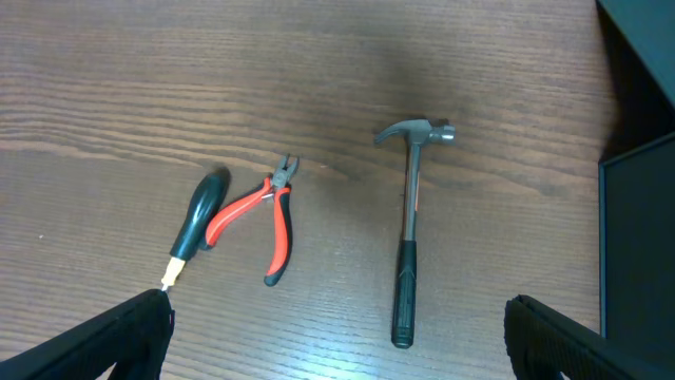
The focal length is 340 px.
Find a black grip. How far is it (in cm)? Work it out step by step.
Location: (406, 270)
Edges: (402, 347), (407, 241)
Size in the image = √((407 - 402)² + (347 - 241)²) = 106 px
Actual size ≈ 8.1 cm
Depth = focal length × actual size / size in the image = 340 × 8.1 / 106 = 26.0 cm
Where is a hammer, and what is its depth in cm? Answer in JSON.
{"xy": [420, 133], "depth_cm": 29.0}
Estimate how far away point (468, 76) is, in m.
0.308
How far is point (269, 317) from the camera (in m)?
0.281
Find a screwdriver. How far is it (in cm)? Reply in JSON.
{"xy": [207, 200], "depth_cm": 28.7}
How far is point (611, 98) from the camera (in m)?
0.293
